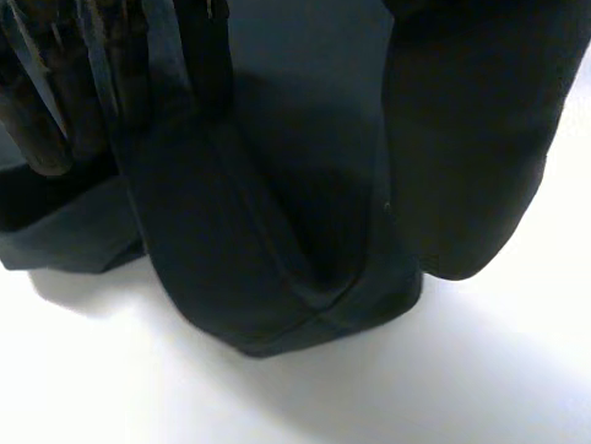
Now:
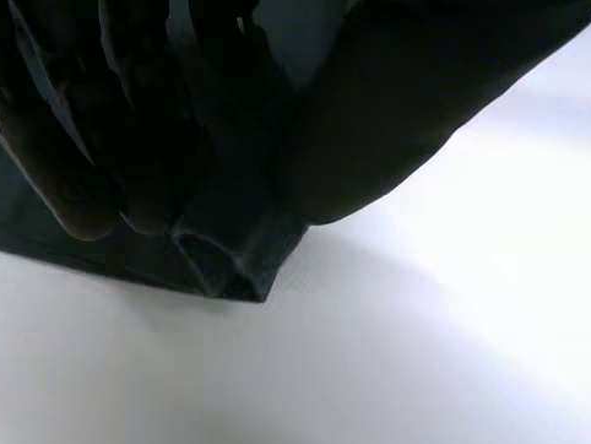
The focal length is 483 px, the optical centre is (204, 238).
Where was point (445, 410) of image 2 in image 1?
out of view
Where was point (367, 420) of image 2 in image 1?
out of view
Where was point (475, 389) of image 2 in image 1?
out of view
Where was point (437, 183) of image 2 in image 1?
[564, 323]
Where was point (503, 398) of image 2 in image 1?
out of view
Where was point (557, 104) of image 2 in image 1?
out of view
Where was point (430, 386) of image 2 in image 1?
out of view
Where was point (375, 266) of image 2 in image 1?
out of view
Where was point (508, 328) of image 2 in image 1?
out of view
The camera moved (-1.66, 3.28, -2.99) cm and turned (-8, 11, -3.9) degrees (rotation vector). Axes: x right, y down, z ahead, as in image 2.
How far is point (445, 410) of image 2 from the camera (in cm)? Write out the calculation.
Same point in image 1: out of view, so can't triangulate
Depth ≈ 16.5 cm
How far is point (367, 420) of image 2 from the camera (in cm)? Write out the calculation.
Same point in image 1: out of view, so can't triangulate
Depth ≈ 16.7 cm
